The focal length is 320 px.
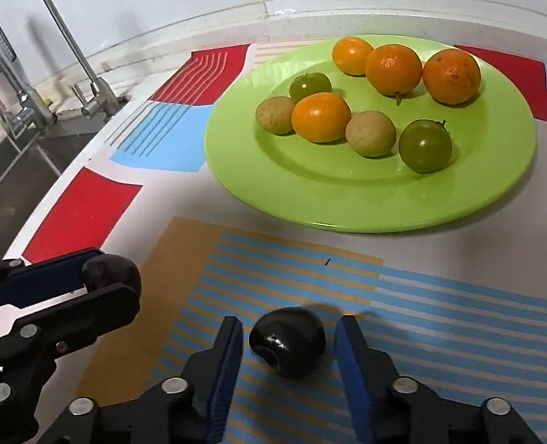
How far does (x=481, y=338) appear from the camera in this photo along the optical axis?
0.103 metres

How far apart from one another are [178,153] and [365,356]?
20.5 cm

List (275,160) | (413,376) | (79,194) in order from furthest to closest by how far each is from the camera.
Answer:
1. (79,194)
2. (275,160)
3. (413,376)

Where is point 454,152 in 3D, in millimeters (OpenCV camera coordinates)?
(100, -40, 156)

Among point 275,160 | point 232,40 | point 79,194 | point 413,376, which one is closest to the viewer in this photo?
point 413,376

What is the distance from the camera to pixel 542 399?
0.254 ft

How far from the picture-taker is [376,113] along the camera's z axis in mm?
158

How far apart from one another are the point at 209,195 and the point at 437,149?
0.440 ft

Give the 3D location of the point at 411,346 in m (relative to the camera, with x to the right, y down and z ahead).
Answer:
(0.054, 0.049, 0.111)

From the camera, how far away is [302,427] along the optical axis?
0.340 feet

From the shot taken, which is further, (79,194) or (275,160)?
(79,194)

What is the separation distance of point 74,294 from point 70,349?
0.093 metres

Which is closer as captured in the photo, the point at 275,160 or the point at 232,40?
the point at 275,160

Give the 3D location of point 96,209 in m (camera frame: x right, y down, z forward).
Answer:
(-0.139, -0.011, 0.226)

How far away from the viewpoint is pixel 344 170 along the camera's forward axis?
172 millimetres

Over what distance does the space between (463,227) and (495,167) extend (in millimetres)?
36

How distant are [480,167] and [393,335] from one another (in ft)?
0.312

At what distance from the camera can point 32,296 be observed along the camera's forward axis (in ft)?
0.374

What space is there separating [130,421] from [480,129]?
0.701 ft

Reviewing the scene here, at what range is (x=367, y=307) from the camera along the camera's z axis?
5.01 inches

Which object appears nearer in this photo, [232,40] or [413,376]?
[413,376]

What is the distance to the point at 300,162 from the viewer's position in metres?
0.186

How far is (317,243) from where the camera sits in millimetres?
153
